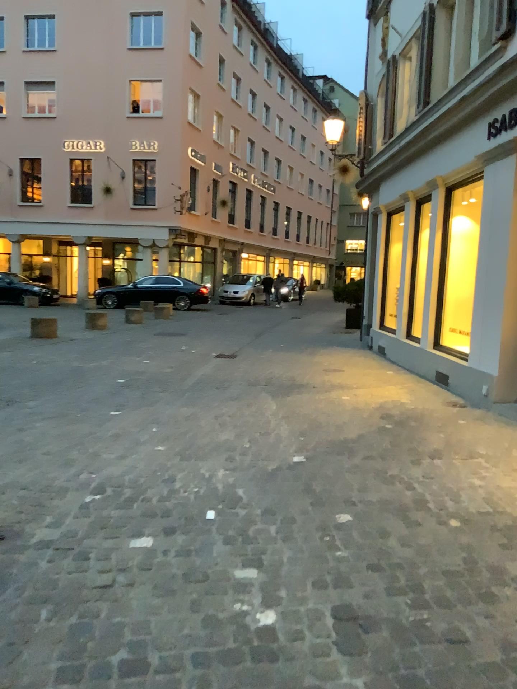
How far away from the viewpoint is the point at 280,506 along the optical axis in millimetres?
3240

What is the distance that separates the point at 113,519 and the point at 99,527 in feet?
0.37

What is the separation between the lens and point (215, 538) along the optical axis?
2814 millimetres

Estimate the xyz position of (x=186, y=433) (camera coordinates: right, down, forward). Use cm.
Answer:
(-59, 79, 468)

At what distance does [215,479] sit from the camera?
366cm

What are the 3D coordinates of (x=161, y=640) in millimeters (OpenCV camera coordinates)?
(-339, 1075, 2014)

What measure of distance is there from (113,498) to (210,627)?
1.37m

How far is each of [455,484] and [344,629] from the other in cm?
179

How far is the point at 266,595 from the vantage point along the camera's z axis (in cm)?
232

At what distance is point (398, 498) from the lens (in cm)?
338

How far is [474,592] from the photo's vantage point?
7.75 feet

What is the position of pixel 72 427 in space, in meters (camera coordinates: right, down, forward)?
(-1.53, 0.75, 4.71)

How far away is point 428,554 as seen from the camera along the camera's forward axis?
2.68 m

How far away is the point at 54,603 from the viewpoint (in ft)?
7.28

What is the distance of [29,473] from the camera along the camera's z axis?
3654 millimetres

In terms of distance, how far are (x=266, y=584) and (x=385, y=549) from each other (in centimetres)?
66
